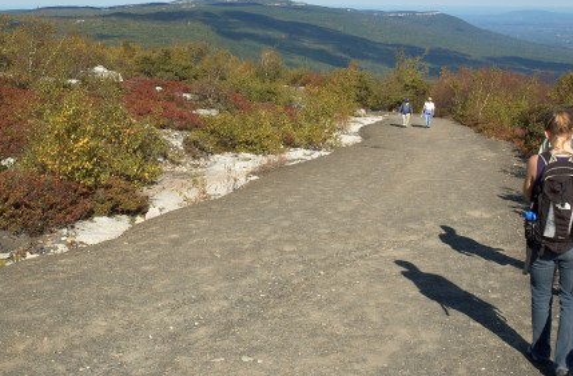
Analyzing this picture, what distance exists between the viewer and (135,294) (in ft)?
24.5

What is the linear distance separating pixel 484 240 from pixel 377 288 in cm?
319

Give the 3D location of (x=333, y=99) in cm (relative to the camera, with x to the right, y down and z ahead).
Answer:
(229, -434, 2823)

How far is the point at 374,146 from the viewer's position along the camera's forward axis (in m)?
22.3

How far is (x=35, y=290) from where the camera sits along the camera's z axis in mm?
7460

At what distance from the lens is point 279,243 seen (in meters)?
9.58

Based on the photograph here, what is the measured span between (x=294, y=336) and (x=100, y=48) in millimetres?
39710

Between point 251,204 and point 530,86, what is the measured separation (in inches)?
1327

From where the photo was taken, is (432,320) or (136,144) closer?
(432,320)

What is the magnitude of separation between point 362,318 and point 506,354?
1.62 metres

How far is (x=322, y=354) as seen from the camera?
19.7ft

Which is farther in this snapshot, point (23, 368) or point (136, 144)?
point (136, 144)

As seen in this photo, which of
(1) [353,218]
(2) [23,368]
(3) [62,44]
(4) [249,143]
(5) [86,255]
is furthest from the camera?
(3) [62,44]

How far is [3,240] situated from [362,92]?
40.5 m

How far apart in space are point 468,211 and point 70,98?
885 cm

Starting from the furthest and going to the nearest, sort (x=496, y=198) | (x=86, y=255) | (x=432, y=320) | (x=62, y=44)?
(x=62, y=44)
(x=496, y=198)
(x=86, y=255)
(x=432, y=320)

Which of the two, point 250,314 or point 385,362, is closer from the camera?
point 385,362

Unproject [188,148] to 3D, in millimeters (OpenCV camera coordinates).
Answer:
(-3030, -1235, 18244)

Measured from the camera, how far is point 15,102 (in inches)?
752

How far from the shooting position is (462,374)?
5.60m

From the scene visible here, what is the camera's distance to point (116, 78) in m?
27.0

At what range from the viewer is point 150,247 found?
939 cm

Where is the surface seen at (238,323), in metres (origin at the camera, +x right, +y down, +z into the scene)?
(-0.54, 1.53, 6.71)
